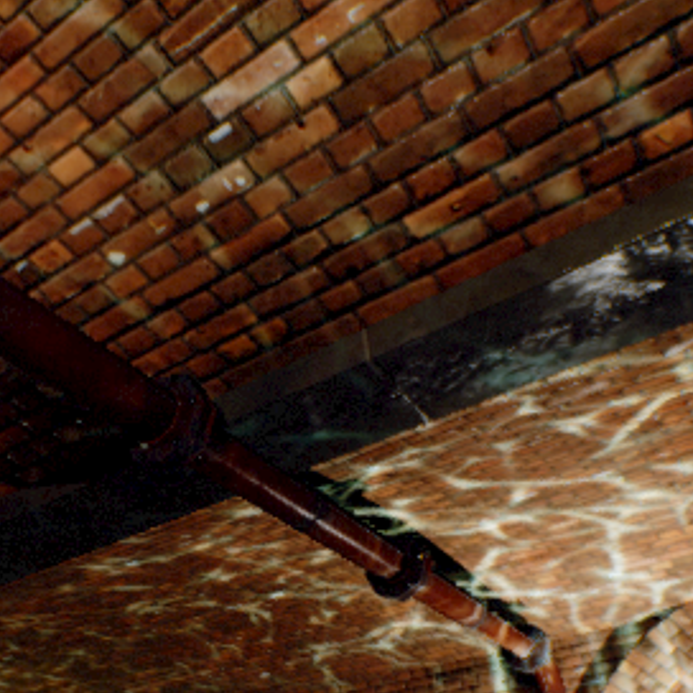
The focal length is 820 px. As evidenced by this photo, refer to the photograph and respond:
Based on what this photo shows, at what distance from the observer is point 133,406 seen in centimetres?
291

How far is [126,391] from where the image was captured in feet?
9.41

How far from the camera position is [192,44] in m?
2.50

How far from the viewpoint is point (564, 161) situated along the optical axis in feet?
9.17

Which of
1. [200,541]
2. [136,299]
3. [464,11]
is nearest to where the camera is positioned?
[464,11]

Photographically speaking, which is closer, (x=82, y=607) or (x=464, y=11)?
(x=464, y=11)

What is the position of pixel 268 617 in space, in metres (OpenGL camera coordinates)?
(-0.66, -2.34, -6.72)

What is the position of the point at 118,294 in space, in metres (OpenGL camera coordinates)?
(-0.86, 0.18, -3.07)

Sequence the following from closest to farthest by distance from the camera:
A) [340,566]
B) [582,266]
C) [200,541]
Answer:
[582,266] < [200,541] < [340,566]

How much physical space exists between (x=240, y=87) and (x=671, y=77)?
3.95ft

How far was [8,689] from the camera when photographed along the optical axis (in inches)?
307

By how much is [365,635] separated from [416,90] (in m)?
5.48

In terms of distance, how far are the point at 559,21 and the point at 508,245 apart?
69 cm

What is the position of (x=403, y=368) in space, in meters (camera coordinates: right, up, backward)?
(0.20, -0.11, -3.19)

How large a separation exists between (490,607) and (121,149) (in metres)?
5.22

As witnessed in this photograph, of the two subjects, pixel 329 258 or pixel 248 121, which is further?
pixel 329 258

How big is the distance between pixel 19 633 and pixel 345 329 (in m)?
4.91

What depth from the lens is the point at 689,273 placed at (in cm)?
298

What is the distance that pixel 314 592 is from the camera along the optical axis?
6.35 meters

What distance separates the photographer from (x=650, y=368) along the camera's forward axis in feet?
13.2

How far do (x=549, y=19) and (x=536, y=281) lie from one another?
2.52 ft

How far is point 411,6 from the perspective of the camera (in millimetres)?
2481

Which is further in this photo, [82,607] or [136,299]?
[82,607]
